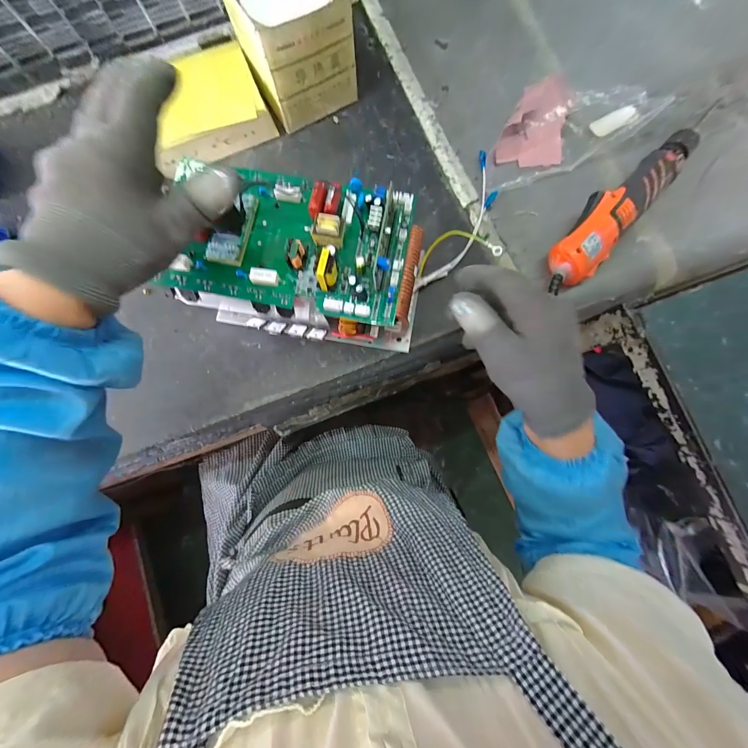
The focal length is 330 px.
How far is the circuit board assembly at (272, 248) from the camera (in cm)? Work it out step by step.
Edge pixels: (153, 282), (413, 316)
Real span across the line of sight ≈ 26.3 cm
Span in pixels = √((413 − 153)² + (316 − 282)²) = 262 px
Distance from the camera = focal length × real span ÷ span in pixels = 330 × 26.3 ÷ 262 = 33.1 cm
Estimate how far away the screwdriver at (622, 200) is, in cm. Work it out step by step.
Edge pixels: (694, 126), (552, 293)
Real span across the line of sight ≈ 25.3 cm
Span in pixels = √((694 − 552)² + (293 − 126)²) = 219 px
Distance from the camera = focal length × real span ÷ span in pixels = 330 × 25.3 ÷ 219 = 38.1 cm
